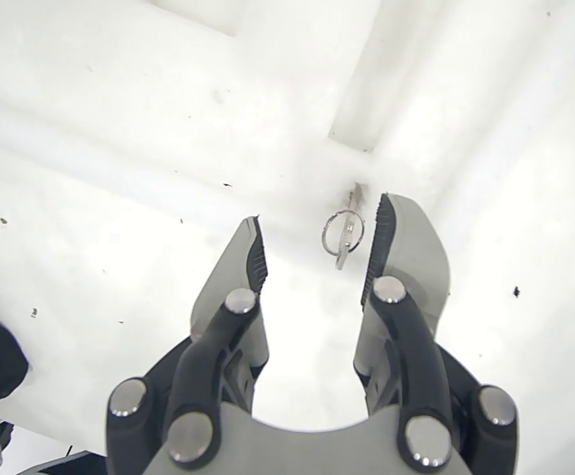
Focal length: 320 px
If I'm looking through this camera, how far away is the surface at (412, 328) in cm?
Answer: The distance between the lens and the surface at (412, 328) is 7.5 cm.
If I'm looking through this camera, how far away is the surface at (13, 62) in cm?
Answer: The distance between the lens and the surface at (13, 62) is 13.8 cm.
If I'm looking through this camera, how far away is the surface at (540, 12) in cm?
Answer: The distance between the lens and the surface at (540, 12) is 9.8 cm.
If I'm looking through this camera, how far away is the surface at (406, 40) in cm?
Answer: The distance between the lens and the surface at (406, 40) is 11.3 cm.
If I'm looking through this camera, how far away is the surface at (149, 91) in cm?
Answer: The distance between the lens and the surface at (149, 91) is 13.7 cm.
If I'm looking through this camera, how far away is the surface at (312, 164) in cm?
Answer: The distance between the lens and the surface at (312, 164) is 14.1 cm.
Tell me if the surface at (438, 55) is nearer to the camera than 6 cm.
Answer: no
